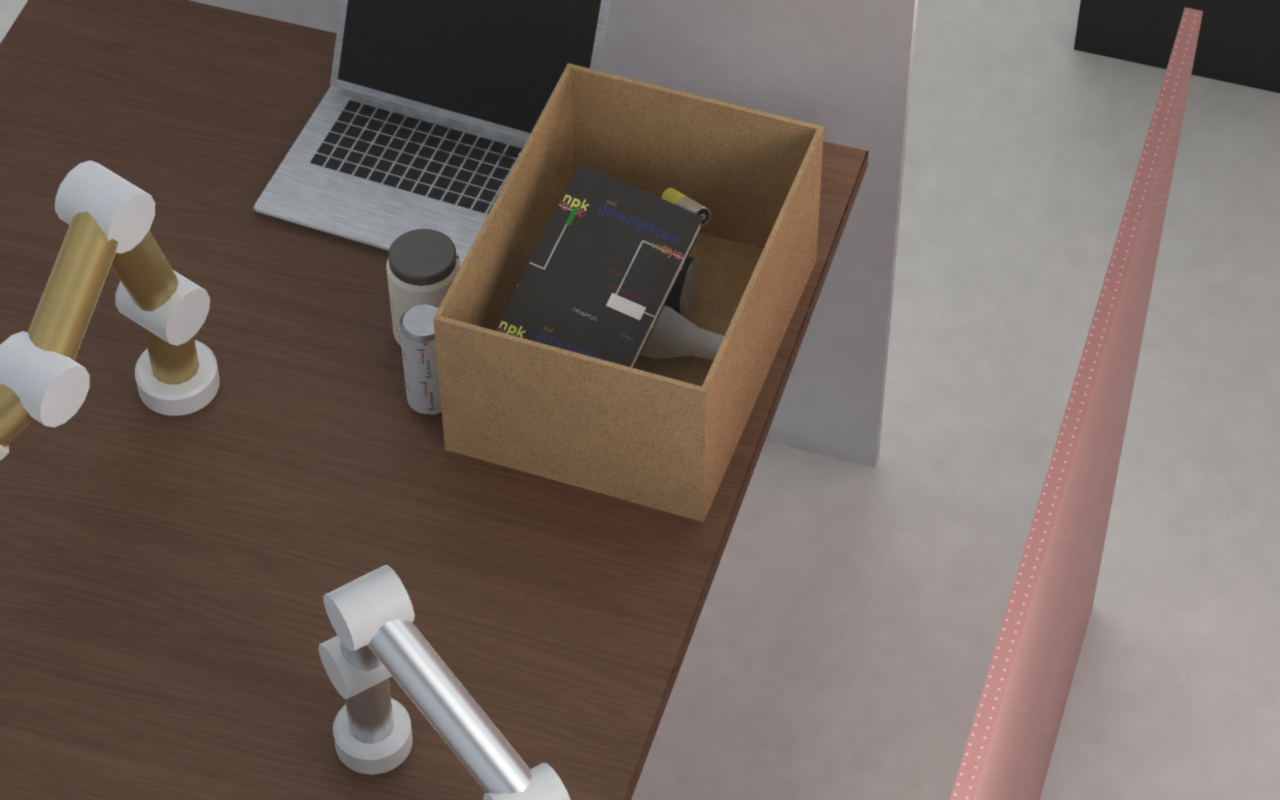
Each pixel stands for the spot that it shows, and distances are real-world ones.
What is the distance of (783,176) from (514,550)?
20.95 inches

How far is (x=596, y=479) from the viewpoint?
10.820 ft

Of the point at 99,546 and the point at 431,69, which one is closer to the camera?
the point at 99,546

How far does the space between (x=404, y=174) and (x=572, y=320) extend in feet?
1.361

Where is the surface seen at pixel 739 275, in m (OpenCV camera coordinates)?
(0.114, -0.143, 3.508)

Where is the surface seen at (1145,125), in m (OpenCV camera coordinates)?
(0.789, -0.429, 4.773)

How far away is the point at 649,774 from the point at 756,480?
51.2 centimetres

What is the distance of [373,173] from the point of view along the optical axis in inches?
141.76

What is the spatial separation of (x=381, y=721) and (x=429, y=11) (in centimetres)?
96.7

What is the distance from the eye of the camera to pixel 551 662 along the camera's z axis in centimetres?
317.5

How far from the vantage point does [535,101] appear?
3.613 m

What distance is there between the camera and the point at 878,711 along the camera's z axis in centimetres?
408.7

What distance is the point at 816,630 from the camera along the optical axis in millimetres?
4171

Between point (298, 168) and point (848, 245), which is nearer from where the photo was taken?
point (298, 168)

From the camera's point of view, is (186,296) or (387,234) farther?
(387,234)

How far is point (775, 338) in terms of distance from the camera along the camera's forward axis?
3409 mm

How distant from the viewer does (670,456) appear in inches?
126.79

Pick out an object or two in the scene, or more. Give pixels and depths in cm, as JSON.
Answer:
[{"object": "battery", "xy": [686, 203], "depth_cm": 336.8}, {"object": "can", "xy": [420, 359], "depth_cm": 330.6}]
